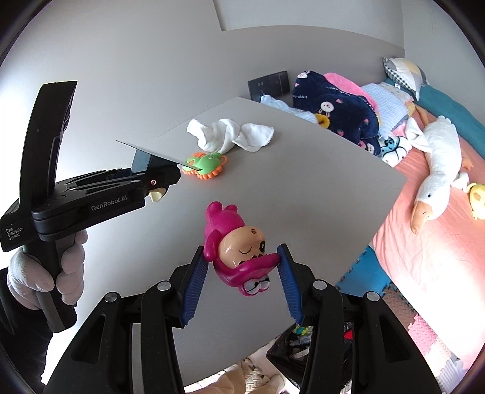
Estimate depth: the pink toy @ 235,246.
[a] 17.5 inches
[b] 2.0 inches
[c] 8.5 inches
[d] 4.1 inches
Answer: d
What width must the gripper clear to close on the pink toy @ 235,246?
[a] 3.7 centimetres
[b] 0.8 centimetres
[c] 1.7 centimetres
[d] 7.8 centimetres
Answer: a
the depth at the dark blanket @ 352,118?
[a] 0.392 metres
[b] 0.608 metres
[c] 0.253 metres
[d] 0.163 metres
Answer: a
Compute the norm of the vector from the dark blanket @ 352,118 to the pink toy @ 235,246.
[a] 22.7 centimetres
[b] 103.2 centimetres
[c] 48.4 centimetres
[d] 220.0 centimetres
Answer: c
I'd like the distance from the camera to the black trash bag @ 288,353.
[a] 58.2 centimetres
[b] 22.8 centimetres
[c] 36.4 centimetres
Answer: a
